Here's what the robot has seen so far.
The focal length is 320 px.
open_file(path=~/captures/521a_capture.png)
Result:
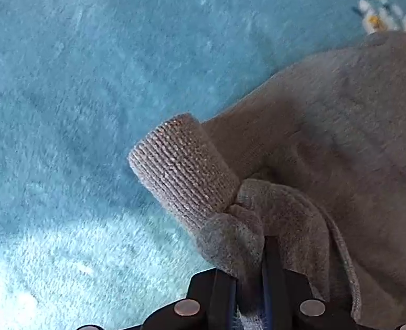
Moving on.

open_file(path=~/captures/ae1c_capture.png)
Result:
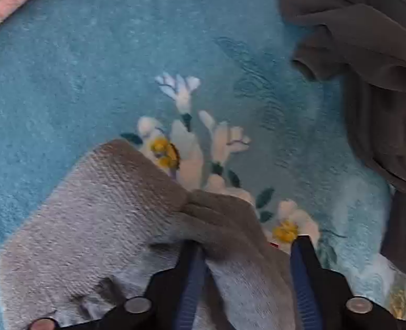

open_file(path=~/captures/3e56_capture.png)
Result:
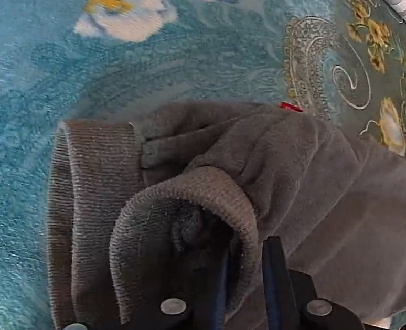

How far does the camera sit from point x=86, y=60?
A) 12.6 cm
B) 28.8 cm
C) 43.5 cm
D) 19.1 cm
D
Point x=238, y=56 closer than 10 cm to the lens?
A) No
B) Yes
A
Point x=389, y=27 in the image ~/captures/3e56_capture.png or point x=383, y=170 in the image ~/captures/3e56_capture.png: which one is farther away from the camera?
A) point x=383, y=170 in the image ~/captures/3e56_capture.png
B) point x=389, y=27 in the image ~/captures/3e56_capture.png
B
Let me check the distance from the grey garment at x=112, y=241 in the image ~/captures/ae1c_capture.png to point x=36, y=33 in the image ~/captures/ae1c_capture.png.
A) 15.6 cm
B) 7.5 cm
A
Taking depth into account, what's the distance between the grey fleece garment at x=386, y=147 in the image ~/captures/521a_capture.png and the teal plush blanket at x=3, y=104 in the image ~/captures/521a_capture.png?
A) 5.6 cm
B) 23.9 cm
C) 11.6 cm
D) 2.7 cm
B
